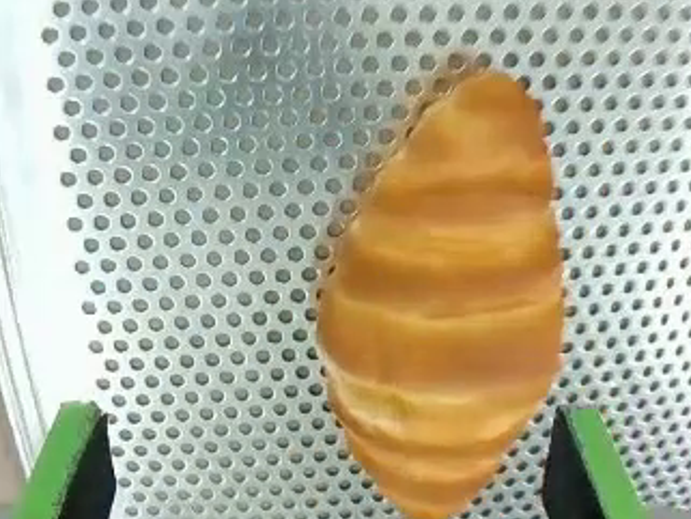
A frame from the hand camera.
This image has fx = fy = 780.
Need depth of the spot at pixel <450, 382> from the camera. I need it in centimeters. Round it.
20 cm
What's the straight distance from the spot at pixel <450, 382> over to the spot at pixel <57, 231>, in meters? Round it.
0.12 m
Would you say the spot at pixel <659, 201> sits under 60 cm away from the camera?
Yes
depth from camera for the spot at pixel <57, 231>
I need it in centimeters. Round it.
22 cm
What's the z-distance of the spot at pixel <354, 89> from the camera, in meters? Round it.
0.22 m
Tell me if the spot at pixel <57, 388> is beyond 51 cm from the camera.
No
